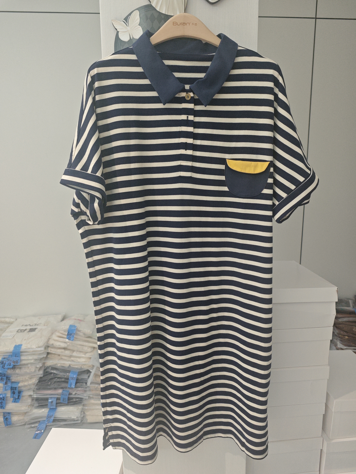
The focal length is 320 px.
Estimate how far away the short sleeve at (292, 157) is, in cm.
74.5
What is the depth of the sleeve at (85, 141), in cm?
74.0
